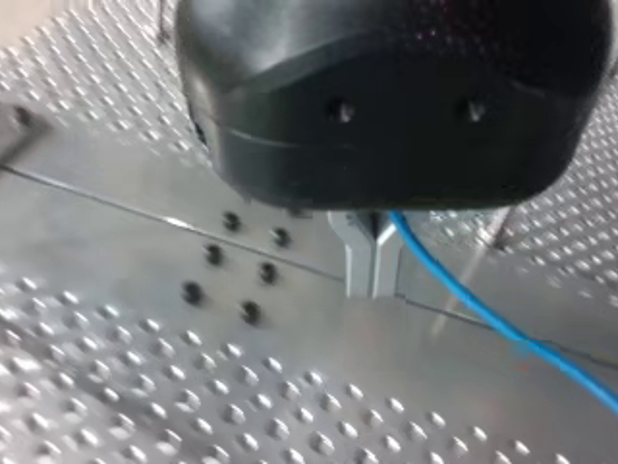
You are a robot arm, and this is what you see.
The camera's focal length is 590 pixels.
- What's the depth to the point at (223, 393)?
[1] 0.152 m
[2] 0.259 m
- [2]
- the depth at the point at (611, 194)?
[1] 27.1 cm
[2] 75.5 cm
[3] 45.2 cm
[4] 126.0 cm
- [3]
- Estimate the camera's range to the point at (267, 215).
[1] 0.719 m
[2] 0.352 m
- [2]
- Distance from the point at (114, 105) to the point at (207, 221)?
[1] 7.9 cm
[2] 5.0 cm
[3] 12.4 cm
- [3]
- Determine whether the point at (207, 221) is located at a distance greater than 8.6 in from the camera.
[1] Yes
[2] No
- [1]
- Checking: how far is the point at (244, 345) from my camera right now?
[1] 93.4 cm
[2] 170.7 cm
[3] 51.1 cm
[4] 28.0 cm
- [4]
